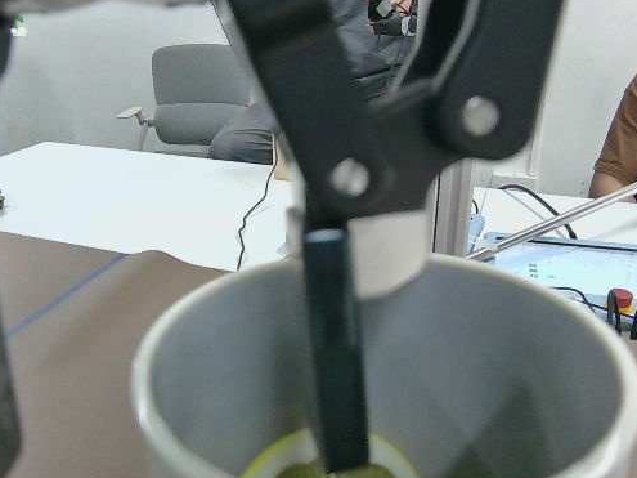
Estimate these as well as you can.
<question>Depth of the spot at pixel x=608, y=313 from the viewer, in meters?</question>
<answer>Roughly 0.743m from the viewpoint.</answer>
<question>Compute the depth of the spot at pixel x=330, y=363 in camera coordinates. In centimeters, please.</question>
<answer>Looks like 11.2cm.</answer>
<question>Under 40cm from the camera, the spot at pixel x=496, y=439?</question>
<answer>yep</answer>
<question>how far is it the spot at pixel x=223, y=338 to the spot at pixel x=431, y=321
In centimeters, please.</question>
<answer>Just about 5.7cm.</answer>
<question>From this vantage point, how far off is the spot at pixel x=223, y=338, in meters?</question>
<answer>The spot at pixel x=223, y=338 sits about 0.152m away.</answer>
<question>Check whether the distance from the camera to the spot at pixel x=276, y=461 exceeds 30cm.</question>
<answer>nope</answer>
